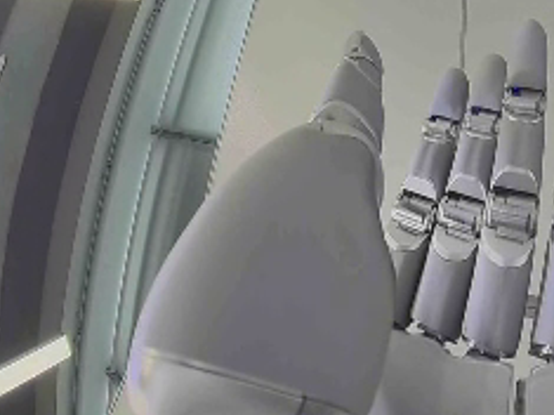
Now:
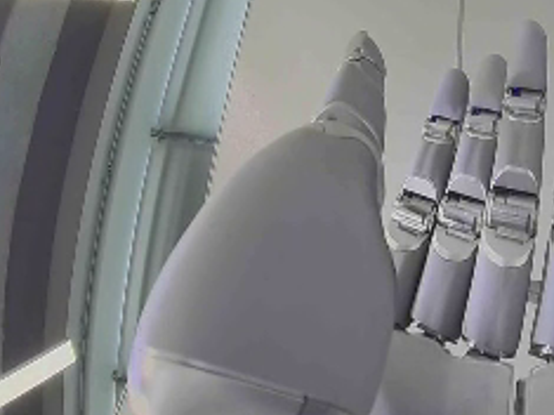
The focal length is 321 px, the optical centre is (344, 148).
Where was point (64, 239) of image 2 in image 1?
[62, 233]
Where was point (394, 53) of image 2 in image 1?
[393, 56]
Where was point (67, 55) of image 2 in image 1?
[70, 50]
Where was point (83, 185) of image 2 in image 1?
[83, 180]
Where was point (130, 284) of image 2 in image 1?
[127, 280]
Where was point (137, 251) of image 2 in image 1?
[135, 248]
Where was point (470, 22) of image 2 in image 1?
[471, 36]
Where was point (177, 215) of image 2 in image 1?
[176, 214]
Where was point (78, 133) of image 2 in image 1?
[79, 128]
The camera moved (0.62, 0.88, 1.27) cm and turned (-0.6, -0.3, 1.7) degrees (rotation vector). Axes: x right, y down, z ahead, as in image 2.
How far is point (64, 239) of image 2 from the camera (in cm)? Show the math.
In image 1: (62, 233)
Lens distortion: too large to triangulate
Depth ≈ 135.9 cm
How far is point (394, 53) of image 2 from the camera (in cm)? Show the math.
In image 1: (393, 56)
Lens distortion: too large to triangulate
Depth ≈ 100.3 cm
